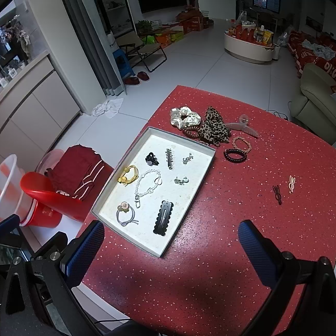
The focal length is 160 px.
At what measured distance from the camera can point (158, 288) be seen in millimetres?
282

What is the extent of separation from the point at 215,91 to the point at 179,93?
1.03 meters

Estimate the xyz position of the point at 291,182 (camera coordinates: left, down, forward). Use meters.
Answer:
(-0.350, 0.035, 0.349)

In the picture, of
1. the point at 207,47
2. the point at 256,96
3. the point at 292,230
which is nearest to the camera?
the point at 292,230

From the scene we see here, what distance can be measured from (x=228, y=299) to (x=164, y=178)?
0.34 m

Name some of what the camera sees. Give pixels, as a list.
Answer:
- cushions (335, 69)

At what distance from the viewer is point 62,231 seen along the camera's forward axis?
93.4cm

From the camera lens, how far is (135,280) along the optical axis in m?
0.30

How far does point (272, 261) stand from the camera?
0.199 ft

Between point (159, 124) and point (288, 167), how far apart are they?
0.43 meters

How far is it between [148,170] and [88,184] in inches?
18.50

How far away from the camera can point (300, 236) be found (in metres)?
0.28

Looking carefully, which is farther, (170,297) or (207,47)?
(207,47)

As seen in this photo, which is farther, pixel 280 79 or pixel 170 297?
pixel 280 79

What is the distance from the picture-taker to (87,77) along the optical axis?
1.22 m

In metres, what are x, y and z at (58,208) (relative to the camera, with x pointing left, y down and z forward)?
(0.512, 0.179, 0.594)

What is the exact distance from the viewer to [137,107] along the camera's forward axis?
1.40m

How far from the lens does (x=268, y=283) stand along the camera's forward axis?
58 mm
